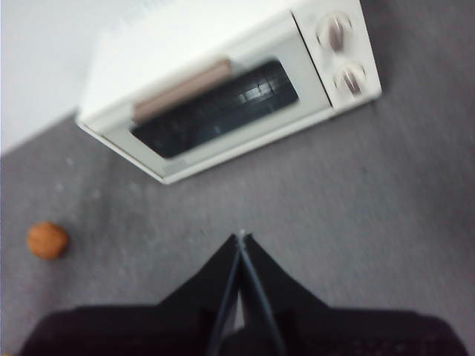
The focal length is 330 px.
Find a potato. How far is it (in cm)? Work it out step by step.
Pixel: (47, 240)
Opposite edges: (41, 257), (53, 223)
Size in the image = √((53 − 41)² + (257 − 223)²) = 36 px
True size ≈ 6.4 cm
Distance from the camera = focal length × true size ÷ size in the image = 330 × 6.4 ÷ 36 = 58.7 cm
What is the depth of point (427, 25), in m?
0.501
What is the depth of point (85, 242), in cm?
61.9
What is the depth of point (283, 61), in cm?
38.9
